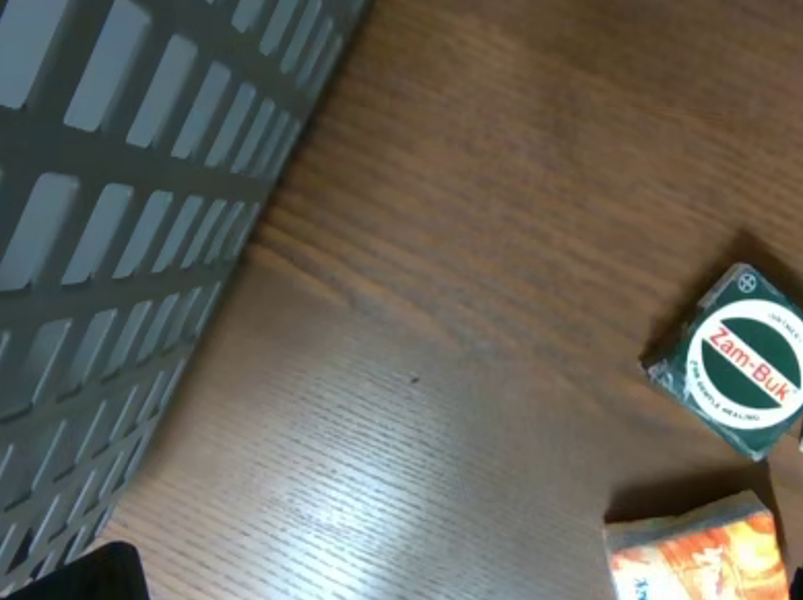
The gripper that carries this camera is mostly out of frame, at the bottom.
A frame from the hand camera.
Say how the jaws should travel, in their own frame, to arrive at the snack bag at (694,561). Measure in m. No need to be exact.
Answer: 0.10 meters right, 0.14 meters down and 0.15 meters forward.
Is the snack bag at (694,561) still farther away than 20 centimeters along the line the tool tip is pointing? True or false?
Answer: false
